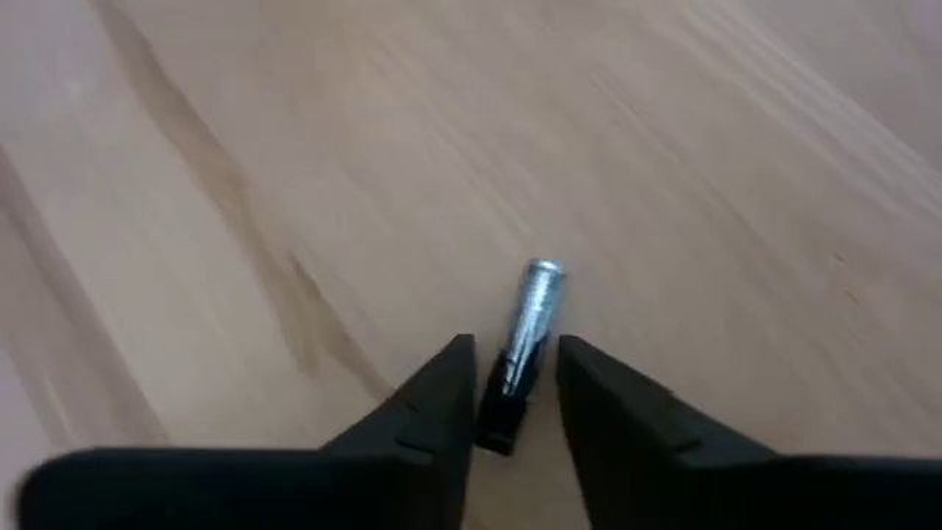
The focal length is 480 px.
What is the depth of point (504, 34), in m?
0.131
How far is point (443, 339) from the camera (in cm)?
11.1
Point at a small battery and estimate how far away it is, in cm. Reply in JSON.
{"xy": [511, 380], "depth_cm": 10.7}
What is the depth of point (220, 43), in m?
0.134
